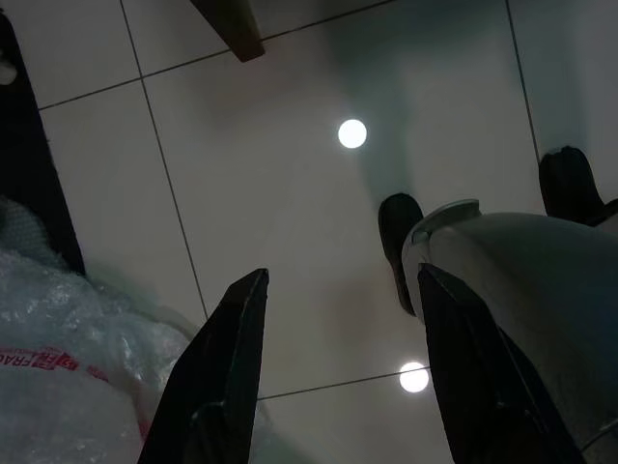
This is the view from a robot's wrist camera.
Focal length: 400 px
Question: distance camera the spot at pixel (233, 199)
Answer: 65.3 cm

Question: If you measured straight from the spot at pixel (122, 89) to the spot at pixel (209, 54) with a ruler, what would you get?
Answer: 15.9 cm

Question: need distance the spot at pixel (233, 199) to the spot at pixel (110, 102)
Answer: 25.4 cm

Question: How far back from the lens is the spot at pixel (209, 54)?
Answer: 61.5 cm

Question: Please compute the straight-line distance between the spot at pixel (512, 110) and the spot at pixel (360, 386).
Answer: 50.0 cm

